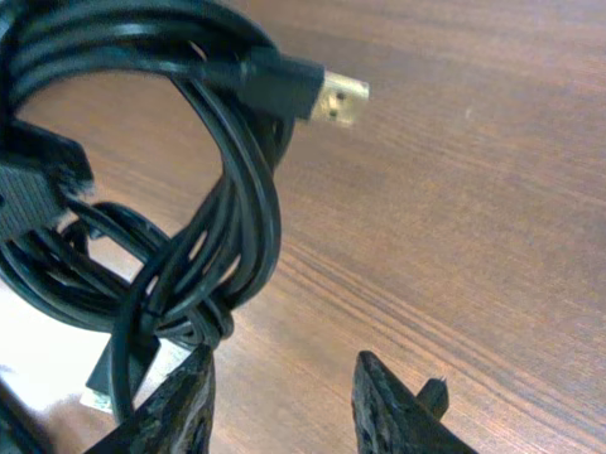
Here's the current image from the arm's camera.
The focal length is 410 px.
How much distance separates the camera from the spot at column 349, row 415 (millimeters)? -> Roughly 373 mm from the viewpoint.
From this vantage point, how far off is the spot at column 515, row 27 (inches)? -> About 15.8 in.
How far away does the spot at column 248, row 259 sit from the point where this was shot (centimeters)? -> Somewhere near 13.3 cm.
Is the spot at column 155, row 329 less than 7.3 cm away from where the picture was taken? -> no
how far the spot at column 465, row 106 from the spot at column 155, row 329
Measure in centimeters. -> Around 36.6 cm, point to point.
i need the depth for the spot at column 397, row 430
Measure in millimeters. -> 62 mm, roughly.
